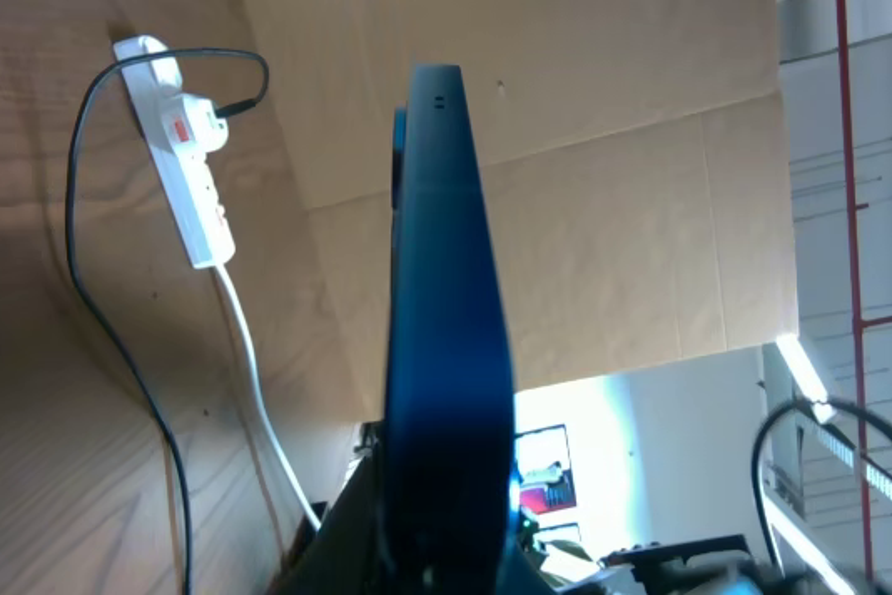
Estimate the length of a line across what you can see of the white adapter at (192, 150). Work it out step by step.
True size ≈ 18.5 cm
Edges: (159, 60), (232, 254)
Size in pixels = √((232 − 159)² + (254 − 60)²) = 207 px
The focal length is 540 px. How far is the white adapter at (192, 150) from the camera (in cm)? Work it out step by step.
Distance from the camera = focal length × true size ÷ size in pixels = 540 × 18.5 ÷ 207 = 48.3 cm
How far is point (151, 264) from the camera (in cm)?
44.6
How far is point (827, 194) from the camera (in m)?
2.913
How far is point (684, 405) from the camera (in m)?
3.359
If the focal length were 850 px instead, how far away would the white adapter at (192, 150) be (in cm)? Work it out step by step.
Distance from the camera = focal length × true size ÷ size in pixels = 850 × 18.5 ÷ 207 = 76.0 cm
